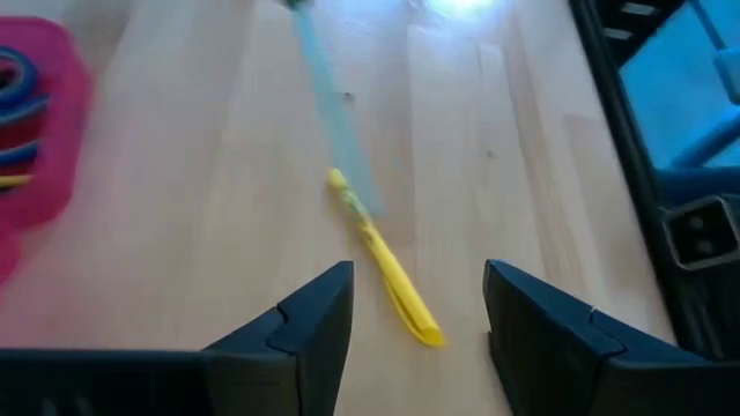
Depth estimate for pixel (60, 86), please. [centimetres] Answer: 22.7 cm
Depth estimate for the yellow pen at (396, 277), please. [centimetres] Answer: 24.4 cm
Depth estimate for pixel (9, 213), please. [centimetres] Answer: 20.4 cm
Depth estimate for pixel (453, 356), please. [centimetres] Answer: 24.3 cm
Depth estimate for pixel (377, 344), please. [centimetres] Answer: 23.8 cm
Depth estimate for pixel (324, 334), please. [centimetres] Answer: 7.5 cm
